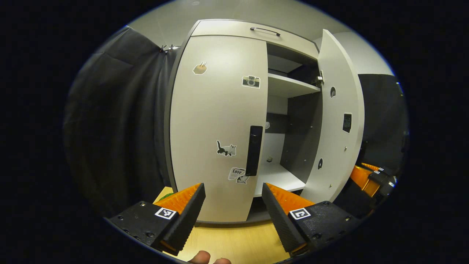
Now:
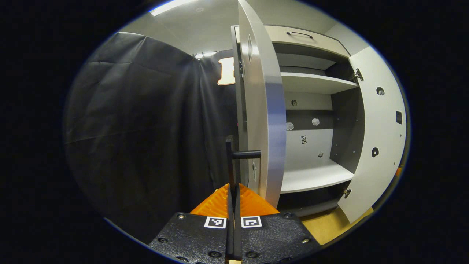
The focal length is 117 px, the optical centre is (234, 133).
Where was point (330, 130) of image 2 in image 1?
[282, 135]
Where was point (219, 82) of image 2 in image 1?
hidden
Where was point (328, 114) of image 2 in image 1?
[282, 118]
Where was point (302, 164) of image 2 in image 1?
hidden
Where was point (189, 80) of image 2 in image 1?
[149, 71]
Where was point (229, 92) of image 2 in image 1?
hidden
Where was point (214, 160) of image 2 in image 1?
[162, 156]
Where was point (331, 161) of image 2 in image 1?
[282, 168]
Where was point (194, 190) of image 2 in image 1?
[143, 186]
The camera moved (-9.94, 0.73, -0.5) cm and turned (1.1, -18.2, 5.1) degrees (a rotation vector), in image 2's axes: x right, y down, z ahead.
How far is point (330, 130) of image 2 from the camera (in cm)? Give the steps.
Match in image 1: (282, 135)
Lens distortion: too large to triangulate
Estimated depth: about 47.0 cm
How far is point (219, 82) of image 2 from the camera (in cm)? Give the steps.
Match in image 1: hidden, so can't triangulate
Estimated depth: about 76.3 cm
